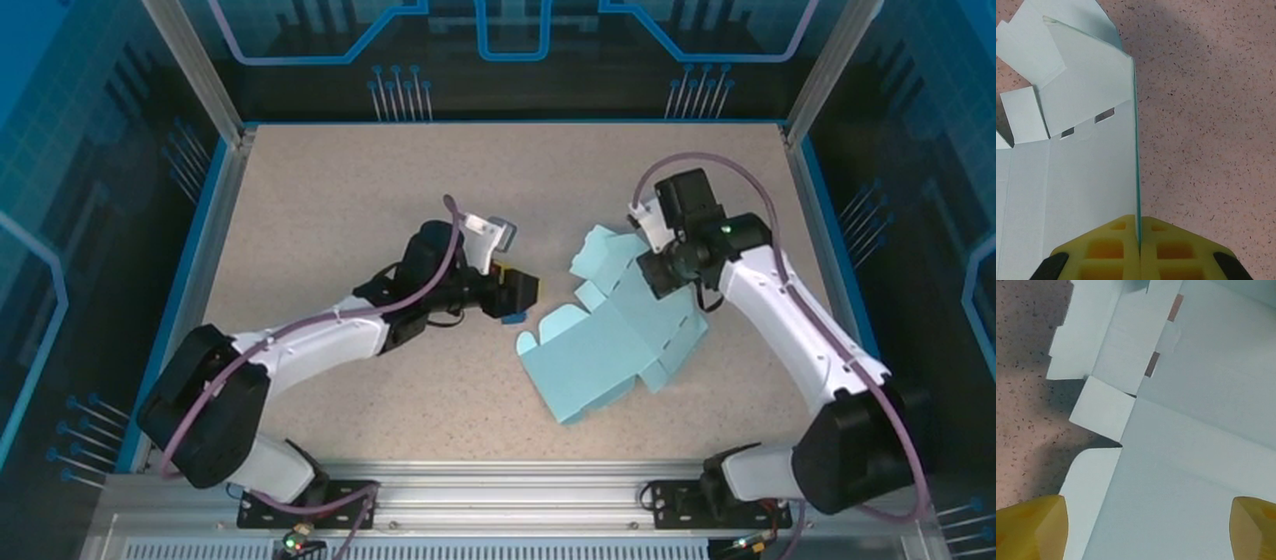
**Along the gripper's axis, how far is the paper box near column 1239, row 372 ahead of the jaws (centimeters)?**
16 cm

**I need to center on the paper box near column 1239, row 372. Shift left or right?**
right

